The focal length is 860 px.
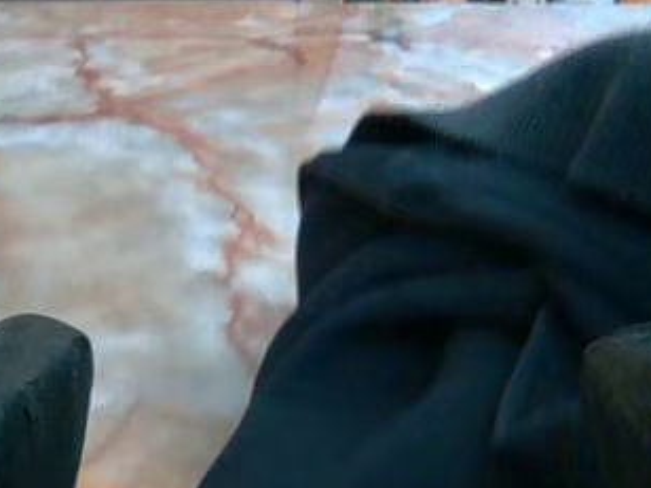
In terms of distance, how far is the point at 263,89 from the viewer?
51.3cm

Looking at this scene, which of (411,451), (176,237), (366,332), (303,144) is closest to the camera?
(411,451)

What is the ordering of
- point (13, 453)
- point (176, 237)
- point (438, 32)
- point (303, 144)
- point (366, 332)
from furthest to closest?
point (438, 32) > point (303, 144) > point (176, 237) > point (366, 332) > point (13, 453)

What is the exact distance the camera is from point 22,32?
66.9 centimetres

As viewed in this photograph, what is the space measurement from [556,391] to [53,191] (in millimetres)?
279

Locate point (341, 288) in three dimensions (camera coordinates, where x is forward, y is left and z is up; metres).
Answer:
(0.178, -0.003, -0.009)

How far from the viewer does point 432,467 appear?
0.414ft

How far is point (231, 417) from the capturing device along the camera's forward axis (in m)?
0.213

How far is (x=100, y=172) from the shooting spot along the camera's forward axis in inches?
15.09

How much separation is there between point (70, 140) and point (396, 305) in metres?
0.305

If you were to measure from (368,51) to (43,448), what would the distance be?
21.84 inches

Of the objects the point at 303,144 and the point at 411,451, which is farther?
the point at 303,144

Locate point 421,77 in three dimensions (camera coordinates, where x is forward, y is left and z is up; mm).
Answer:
(547, -59, 103)

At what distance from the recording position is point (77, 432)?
96 millimetres

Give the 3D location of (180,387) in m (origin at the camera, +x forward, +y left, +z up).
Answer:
(0.225, 0.038, -0.038)

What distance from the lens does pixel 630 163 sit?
14.2 cm

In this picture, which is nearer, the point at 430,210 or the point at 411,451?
the point at 411,451

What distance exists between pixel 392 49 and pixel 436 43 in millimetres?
37

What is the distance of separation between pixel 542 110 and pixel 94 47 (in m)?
0.515

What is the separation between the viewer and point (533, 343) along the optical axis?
0.137 m

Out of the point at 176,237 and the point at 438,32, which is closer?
the point at 176,237

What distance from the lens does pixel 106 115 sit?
466 millimetres

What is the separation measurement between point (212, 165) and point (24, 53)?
28.7 cm
